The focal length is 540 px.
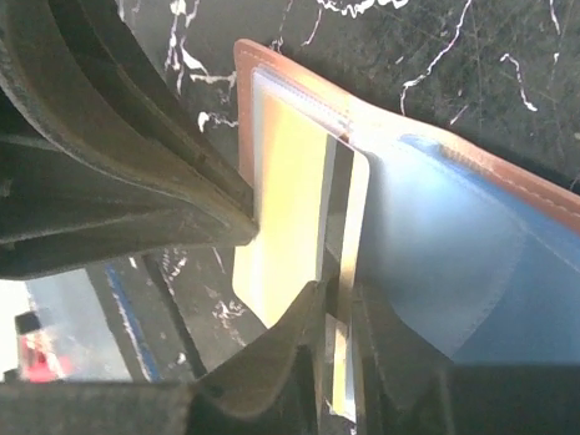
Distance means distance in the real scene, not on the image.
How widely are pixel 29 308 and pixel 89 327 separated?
355 mm

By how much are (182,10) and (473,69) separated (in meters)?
0.14

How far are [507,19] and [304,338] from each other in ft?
0.24

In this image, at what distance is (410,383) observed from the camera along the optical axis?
0.241 feet

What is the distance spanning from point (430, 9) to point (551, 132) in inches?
1.54

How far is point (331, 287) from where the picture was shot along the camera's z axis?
0.16 m

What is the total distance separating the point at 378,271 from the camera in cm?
14.2

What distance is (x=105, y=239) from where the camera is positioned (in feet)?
0.56

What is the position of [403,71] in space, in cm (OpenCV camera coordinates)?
(2.7, -3.5, 12.8)

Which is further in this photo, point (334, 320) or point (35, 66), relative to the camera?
point (334, 320)

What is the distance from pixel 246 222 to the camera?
0.590 feet

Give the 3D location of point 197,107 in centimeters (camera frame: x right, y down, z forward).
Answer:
(-3.6, -4.4, 22.3)

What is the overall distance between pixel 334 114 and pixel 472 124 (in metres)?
0.04

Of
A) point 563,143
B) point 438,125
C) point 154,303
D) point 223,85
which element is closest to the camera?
point 563,143

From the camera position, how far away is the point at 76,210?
0.501 feet

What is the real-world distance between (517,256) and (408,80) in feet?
0.16

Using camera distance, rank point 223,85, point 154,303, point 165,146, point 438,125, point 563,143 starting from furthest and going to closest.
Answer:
point 154,303 > point 223,85 > point 165,146 > point 438,125 > point 563,143

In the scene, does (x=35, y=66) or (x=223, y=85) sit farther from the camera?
(x=223, y=85)

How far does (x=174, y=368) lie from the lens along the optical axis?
13.54 inches

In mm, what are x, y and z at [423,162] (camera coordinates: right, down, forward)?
(31, -13, 123)

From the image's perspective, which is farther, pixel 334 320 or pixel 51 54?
pixel 334 320

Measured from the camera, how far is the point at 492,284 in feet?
0.38

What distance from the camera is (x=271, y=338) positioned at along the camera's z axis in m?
0.10
